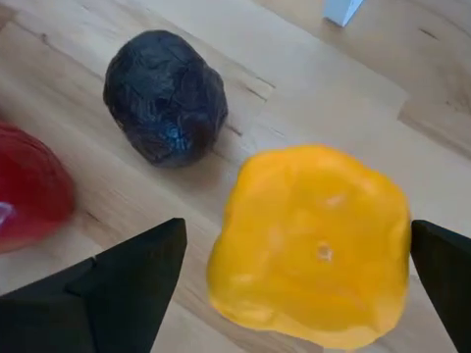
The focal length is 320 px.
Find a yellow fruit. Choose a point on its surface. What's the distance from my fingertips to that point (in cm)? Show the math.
Where the fingertips would meet: at (300, 233), depth ~ 10.9 cm
Yellow fruit: at (313, 244), depth ~ 10.0 cm
Ahead = object depth - fingertip depth = 10.0 - 10.9 = -0.9 cm
Right of the fingertips ~ 0.3 cm
Down from the fingertips ~ 0.2 cm
Straight-line distance = sqrt(ahead**2 + right**2 + down**2) = sqrt((-0.9)**2 + 0.3**2 + 0.2**2) = 1.0 cm
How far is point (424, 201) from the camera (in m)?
0.179
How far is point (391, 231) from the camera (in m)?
0.103
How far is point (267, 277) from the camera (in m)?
0.098
